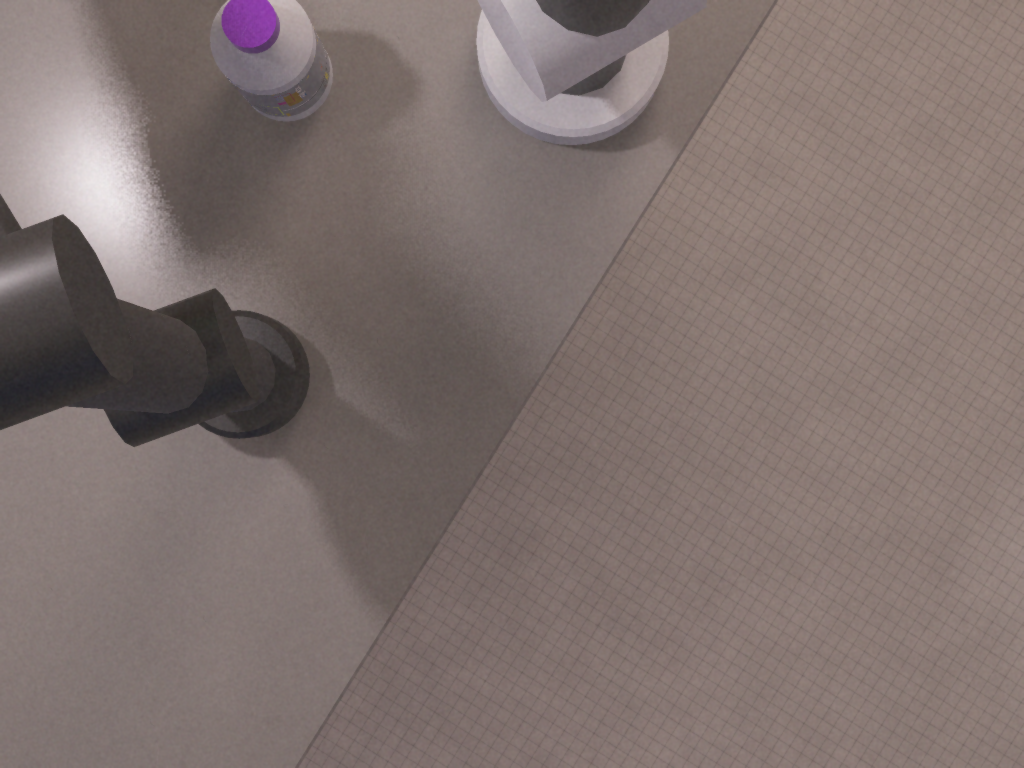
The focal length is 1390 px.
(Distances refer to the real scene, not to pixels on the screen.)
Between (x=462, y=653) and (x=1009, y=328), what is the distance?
723mm

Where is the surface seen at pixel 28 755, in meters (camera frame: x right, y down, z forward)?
(-0.306, 0.235, 0.882)

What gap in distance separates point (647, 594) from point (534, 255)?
77.8 cm

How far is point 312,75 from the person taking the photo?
825 mm

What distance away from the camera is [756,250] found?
158.6 centimetres

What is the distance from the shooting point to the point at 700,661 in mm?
1580

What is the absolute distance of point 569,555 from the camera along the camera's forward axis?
5.189ft

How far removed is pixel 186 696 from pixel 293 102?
0.38 m

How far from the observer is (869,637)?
158.0 centimetres

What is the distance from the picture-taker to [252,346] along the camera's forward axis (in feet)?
2.65

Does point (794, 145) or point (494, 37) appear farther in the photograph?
point (794, 145)

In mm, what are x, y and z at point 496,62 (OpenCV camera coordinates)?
(-9, -197, 853)

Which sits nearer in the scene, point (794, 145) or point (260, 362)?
point (260, 362)

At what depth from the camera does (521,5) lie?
689 millimetres

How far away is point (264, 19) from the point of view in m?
0.76

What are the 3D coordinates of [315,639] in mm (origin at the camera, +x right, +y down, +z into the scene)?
(-125, 162, 883)

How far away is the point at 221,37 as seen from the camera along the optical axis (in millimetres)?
785

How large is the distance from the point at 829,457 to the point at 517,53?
3.130 feet

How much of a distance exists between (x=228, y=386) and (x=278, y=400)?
182 mm

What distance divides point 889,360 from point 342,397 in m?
0.88
